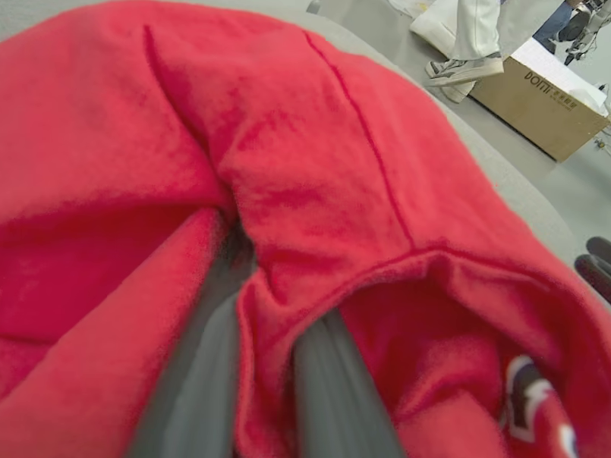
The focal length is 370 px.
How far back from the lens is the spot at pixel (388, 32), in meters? Looks like 2.074 meters.
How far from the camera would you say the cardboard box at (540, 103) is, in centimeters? It's 171.7 centimeters away.
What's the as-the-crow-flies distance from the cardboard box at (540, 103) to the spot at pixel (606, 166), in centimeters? Best guess: 74.6 centimeters.
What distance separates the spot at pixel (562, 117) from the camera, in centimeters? 170.8 centimeters, roughly.
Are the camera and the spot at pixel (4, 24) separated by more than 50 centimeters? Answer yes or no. No
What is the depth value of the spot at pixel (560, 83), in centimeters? Depth: 170.8 centimeters.
